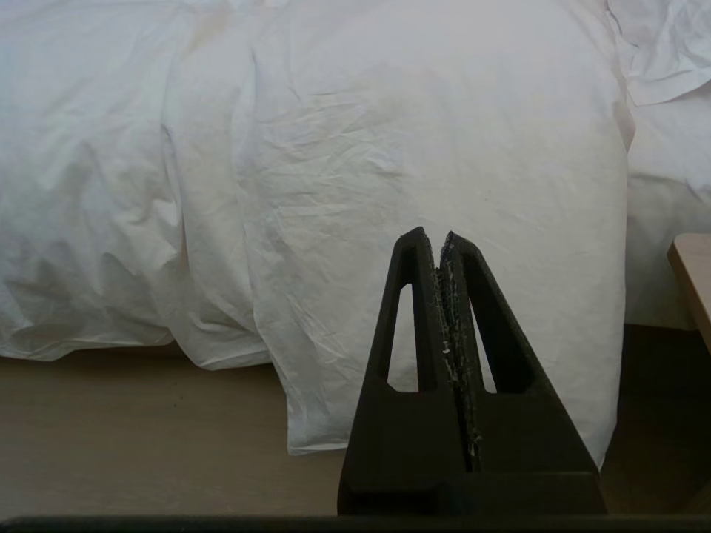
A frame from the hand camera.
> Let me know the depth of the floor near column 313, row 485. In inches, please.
31.3 in.
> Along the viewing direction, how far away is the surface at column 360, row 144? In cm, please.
47.2 cm.
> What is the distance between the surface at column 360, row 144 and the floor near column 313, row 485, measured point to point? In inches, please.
23.0 in.
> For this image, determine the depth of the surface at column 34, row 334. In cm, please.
72.2 cm.
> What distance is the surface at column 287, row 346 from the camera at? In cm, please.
59.4 cm.
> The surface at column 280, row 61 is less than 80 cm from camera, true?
Yep.
